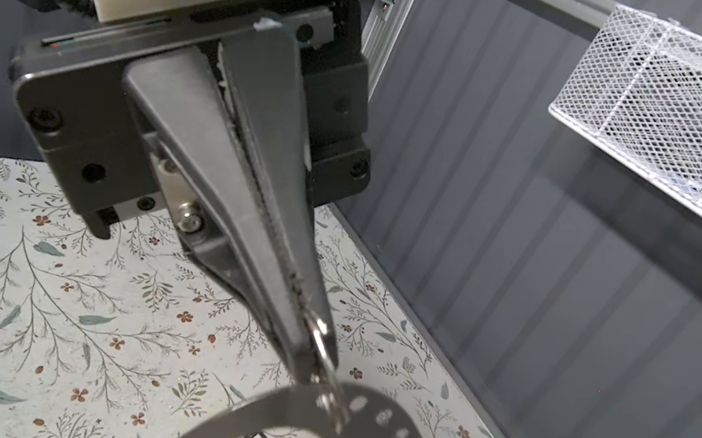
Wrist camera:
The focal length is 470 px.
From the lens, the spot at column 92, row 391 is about 0.43 m away.
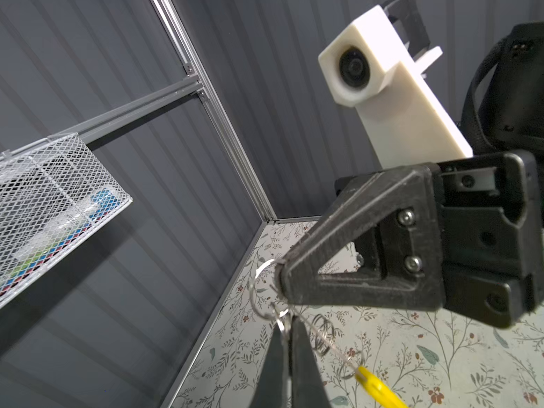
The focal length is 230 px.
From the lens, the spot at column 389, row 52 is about 0.10 m away.
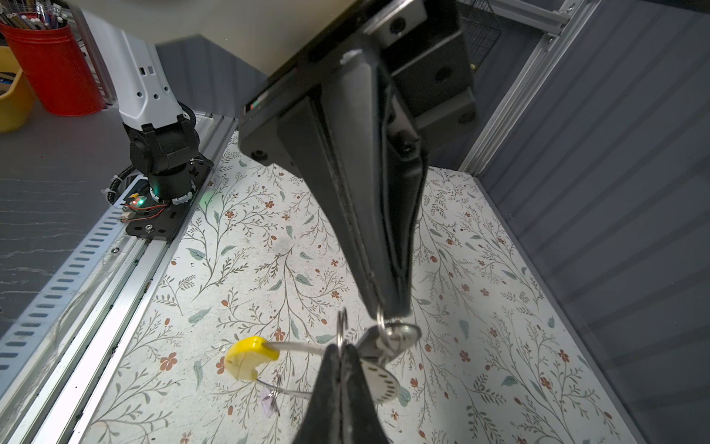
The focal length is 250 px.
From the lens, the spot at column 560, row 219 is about 0.55 m away.
